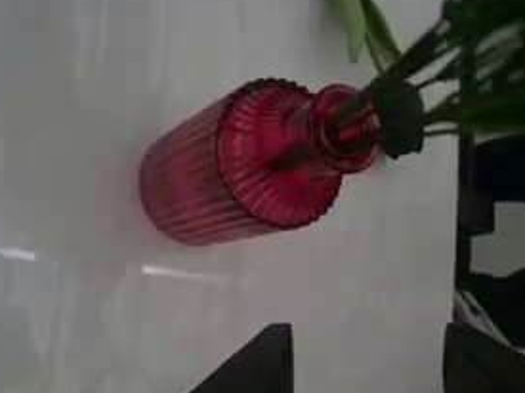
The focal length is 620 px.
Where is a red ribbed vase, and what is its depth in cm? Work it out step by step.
Position in the image: (243, 172)
Edges: (222, 100), (298, 227)
Span in the image = sqrt((298 - 222)^2 + (227 - 100)^2) = 148 px
Physical span ≈ 5.5 cm
Depth = focal length * physical span / span in the image = 620 * 5.5 / 148 = 23.0 cm
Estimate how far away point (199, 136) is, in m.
0.243
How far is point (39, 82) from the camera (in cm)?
27.5
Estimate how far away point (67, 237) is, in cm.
28.0
